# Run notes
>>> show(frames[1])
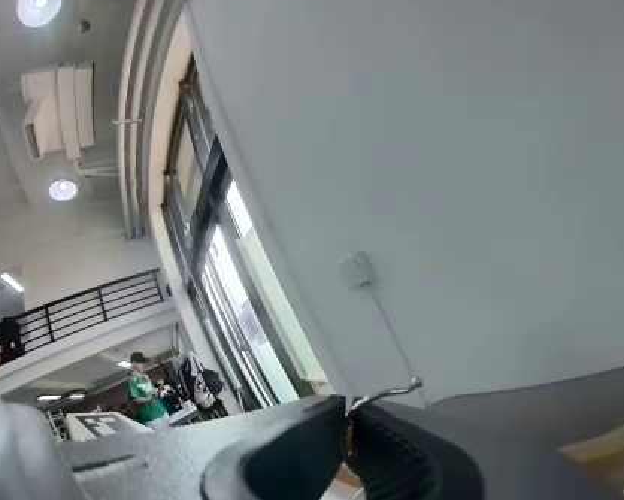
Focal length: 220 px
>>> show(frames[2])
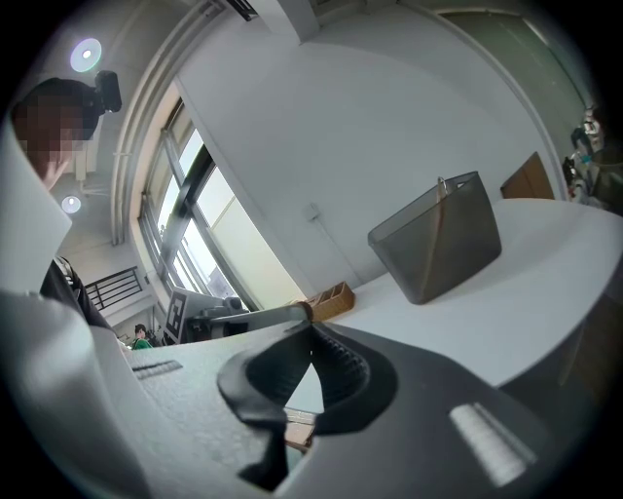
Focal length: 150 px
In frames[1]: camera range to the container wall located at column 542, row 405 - 15 centimeters.
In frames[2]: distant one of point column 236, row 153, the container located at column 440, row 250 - Point column 236, row 153.
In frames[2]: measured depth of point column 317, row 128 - 73 centimeters.
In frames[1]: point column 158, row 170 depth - 374 centimeters.
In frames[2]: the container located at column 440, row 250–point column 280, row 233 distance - 85 centimeters.
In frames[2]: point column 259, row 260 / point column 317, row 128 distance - 127 centimeters.
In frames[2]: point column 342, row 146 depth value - 72 centimeters.
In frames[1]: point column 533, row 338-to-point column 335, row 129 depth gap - 30 centimeters.
